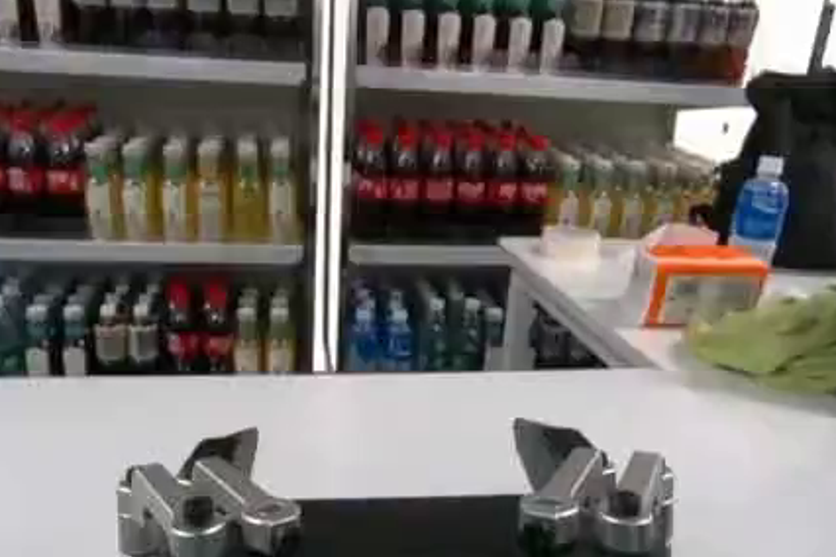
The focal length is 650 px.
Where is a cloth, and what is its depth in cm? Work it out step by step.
Pixel: (783, 340)
Edges: (763, 302), (777, 388)
Apparent span = √((777 − 763)² + (388 − 302)²) = 87 px
True span ≈ 9.6 cm
Depth = focal length × true span ÷ apparent span = 650 × 9.6 ÷ 87 = 71.7 cm
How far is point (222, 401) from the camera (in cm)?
57.7
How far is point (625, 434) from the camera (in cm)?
56.3
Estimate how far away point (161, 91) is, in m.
1.542
